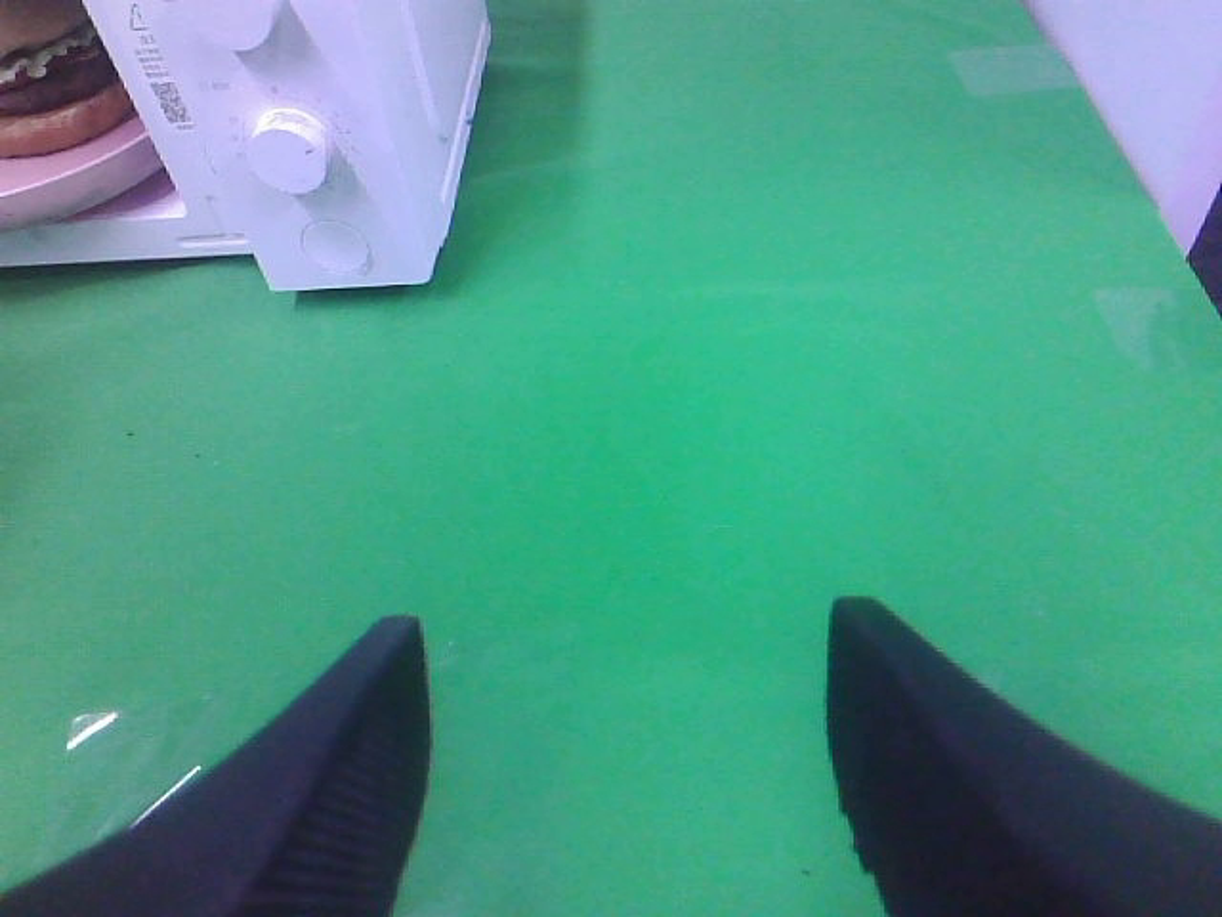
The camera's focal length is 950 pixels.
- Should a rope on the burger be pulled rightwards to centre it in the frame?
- yes
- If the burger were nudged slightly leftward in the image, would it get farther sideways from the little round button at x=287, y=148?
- yes
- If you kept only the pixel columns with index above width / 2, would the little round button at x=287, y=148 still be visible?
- no
